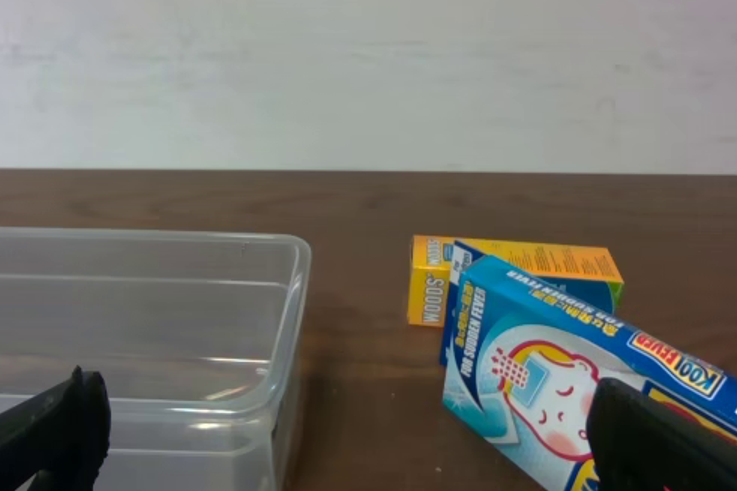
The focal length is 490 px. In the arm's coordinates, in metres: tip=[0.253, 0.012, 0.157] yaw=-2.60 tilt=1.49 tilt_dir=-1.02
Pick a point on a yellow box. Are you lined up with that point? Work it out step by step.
Yellow box: pixel (563, 263)
Where the gripper would land, going straight down: below the image
Gap right in the image: about 0.141 m
Gap up in the image: about 0.219 m
Image right, in the arm's axes = (cos(yaw), sin(yaw)) = (cos(-2.60), sin(-2.60)) = (-0.857, -0.516)
Image up, in the arm's axes = (-sin(yaw), cos(yaw)) = (0.516, -0.857)
Move = gap right * image right + gap up * image up = 0.141 * (-0.857, -0.516) + 0.219 * (0.516, -0.857) = (-0.008, -0.260) m
Goal = tip + move = (0.253, 0.012) + (-0.008, -0.260) = (0.245, -0.248) m
Distance to move = sqrt((-0.008)^2 + (-0.260)^2) = 0.260 m
Lined up (within 0.02 m)? 0.260 >= 0.02, so no
